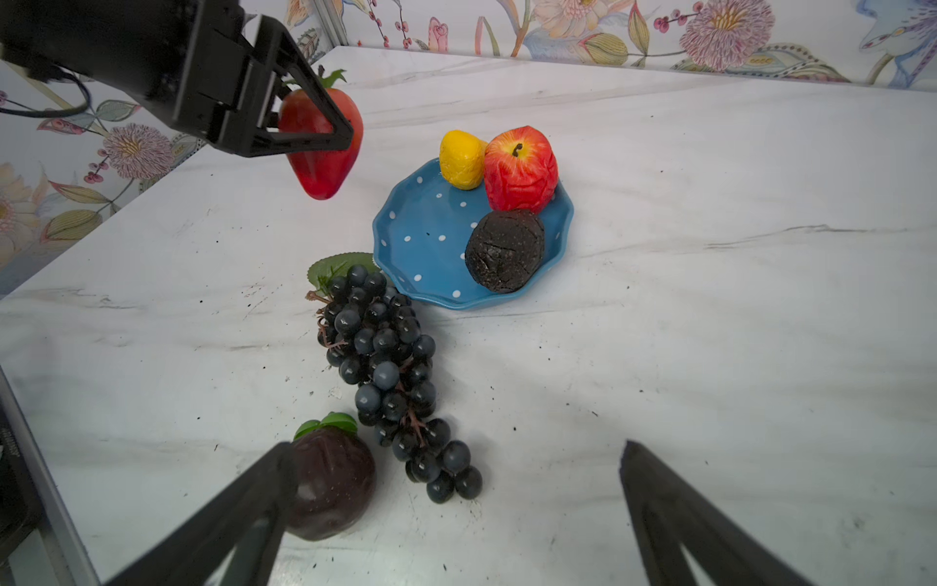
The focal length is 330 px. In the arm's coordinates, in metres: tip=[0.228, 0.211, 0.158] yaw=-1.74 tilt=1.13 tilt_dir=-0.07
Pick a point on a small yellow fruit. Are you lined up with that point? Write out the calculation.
Small yellow fruit: at (460, 147)
Where the gripper would land, going straight down: (502, 516)
Offset right in the image ≈ -0.016 m
Offset up in the image ≈ 0.277 m
Image right, in the arm's axes = (cos(yaw), sin(yaw)) = (cos(-1.74), sin(-1.74)) = (-0.168, -0.986)
Image up, in the arm's axes = (-sin(yaw), cos(yaw)) = (0.986, -0.168)
Move = offset right × image right + offset up × image up = -0.016 × (-0.168, -0.986) + 0.277 × (0.986, -0.168) = (0.276, -0.031) m
Target = tip + move = (0.228, 0.211) + (0.276, -0.031) = (0.504, 0.180) m
Length of the move = √(0.276² + (-0.031)²) = 0.278 m
Lined up (within 0.02 m)? 0.278 ≥ 0.02, so no
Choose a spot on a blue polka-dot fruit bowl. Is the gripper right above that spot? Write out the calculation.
Blue polka-dot fruit bowl: at (427, 218)
Where the gripper would land, going straight down: (502, 516)
Offset right in the image ≈ -0.061 m
Offset up in the image ≈ 0.246 m
Image right, in the arm's axes = (cos(yaw), sin(yaw)) = (cos(-1.74), sin(-1.74)) = (-0.168, -0.986)
Image up, in the arm's axes = (-sin(yaw), cos(yaw)) = (0.986, -0.168)
Move = offset right × image right + offset up × image up = -0.061 × (-0.168, -0.986) + 0.246 × (0.986, -0.168) = (0.253, 0.019) m
Target = tip + move = (0.228, 0.211) + (0.253, 0.019) = (0.481, 0.230) m
Length of the move = √(0.253² + 0.019²) = 0.254 m
Lined up (within 0.02 m)? 0.254 ≥ 0.02, so no
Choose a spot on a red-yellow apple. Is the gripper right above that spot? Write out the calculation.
Red-yellow apple: at (522, 176)
Where the gripper would land, going straight down: (502, 516)
Offset right in the image ≈ 0.038 m
Offset up in the image ≈ 0.217 m
Image right, in the arm's axes = (cos(yaw), sin(yaw)) = (cos(-1.74), sin(-1.74)) = (-0.168, -0.986)
Image up, in the arm's axes = (-sin(yaw), cos(yaw)) = (0.986, -0.168)
Move = offset right × image right + offset up × image up = 0.038 × (-0.168, -0.986) + 0.217 × (0.986, -0.168) = (0.208, -0.074) m
Target = tip + move = (0.228, 0.211) + (0.208, -0.074) = (0.436, 0.137) m
Length of the move = √(0.208² + (-0.074)²) = 0.221 m
Lined up (within 0.02 m)? 0.221 ≥ 0.02, so no
